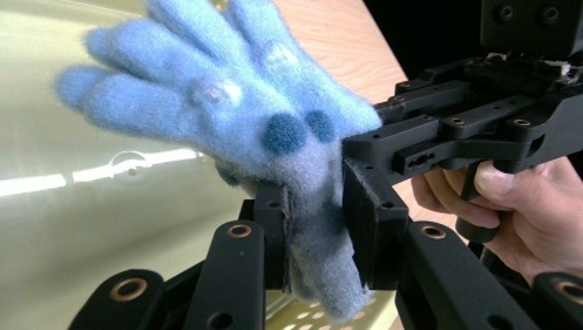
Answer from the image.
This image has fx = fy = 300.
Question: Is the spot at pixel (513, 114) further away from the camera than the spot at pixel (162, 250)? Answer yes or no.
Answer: No.

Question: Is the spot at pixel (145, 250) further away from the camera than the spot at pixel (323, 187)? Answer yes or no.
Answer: Yes.

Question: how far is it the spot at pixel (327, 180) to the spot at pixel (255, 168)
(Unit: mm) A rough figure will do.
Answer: 23

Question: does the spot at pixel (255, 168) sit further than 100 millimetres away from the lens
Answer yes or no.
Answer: No.

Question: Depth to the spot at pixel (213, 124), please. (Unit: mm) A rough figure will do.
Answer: 80

